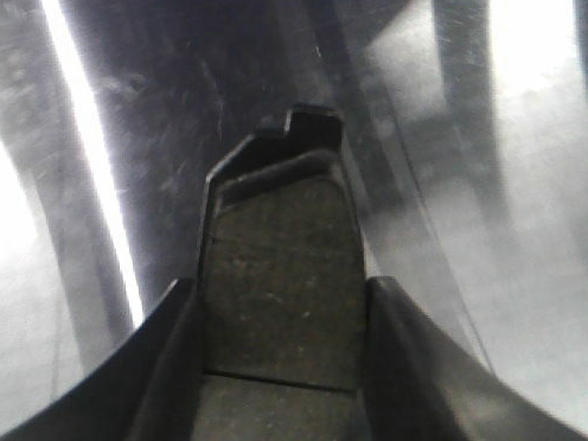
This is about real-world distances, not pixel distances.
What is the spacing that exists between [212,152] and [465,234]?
119 mm

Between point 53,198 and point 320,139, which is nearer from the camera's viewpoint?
point 320,139

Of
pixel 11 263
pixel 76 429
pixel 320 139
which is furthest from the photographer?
pixel 11 263

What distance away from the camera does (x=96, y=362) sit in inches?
10.04

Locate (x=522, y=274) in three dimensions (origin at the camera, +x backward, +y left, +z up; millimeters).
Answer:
(-265, -101, -24)

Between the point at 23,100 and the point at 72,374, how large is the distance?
0.400 ft

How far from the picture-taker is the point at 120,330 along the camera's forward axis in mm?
256

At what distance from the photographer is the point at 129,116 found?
0.855 ft

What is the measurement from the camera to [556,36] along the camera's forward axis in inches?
10.70

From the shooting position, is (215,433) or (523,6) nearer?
(215,433)

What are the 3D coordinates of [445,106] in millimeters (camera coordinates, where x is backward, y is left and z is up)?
(-267, -69, 53)

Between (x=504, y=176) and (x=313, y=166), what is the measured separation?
0.597ft

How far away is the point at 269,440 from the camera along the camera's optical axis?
0.394ft

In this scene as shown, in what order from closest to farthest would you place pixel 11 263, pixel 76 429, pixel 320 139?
pixel 76 429
pixel 320 139
pixel 11 263

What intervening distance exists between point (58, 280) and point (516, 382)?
20.3 cm

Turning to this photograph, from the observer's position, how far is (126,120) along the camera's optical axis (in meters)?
0.260

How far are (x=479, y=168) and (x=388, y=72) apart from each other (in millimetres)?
60

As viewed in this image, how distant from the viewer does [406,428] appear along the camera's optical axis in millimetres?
94

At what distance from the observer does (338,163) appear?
111mm

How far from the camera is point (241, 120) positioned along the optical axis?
0.262 meters

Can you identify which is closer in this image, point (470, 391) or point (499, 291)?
point (470, 391)

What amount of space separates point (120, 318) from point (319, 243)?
0.170 meters

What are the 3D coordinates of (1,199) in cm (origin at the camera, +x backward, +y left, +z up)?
(-25.5, 12.8, 0.9)
